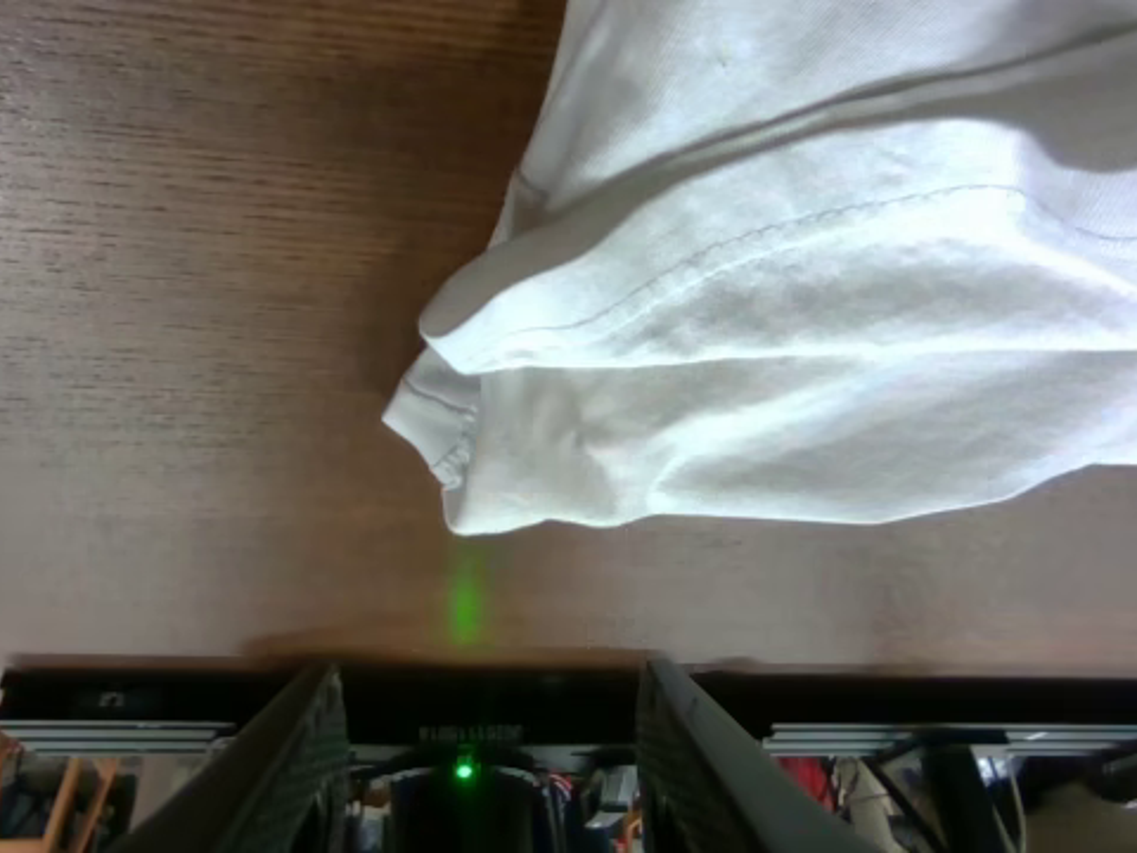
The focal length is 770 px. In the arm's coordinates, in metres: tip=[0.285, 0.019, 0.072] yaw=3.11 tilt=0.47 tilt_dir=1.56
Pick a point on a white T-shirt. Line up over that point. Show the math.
White T-shirt: pixel (851, 297)
Where the gripper would land: (492, 358)
Error right in the image ≈ 0.058 m
Error up in the image ≈ 0.012 m
Image right, in the arm's axes = (cos(yaw), sin(yaw)) = (cos(3.11), sin(3.11)) = (-1.000, 0.032)
Image up, in the arm's axes = (-sin(yaw), cos(yaw)) = (-0.032, -1.000)
Move = error right × image right + error up × image up = 0.058 × (-1.000, 0.032) + 0.012 × (-0.032, -1.000) = (-0.058, -0.010) m
New position = tip + move = (0.285, 0.019) + (-0.058, -0.010) = (0.227, 0.009) m
Distance to move = √((-0.058)² + (-0.010)²) = 0.059 m
Lined up before moving (within 0.02 m)? 0.059 ≥ 0.02, so no
